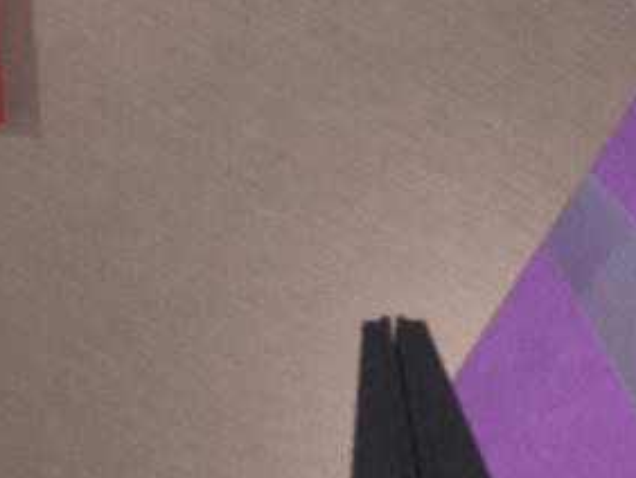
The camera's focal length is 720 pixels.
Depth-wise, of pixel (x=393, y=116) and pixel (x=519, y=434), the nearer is pixel (x=393, y=116).
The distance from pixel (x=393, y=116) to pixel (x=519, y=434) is 94.6 cm.
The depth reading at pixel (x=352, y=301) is 28.3 cm.
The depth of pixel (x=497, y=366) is 104.3 cm.
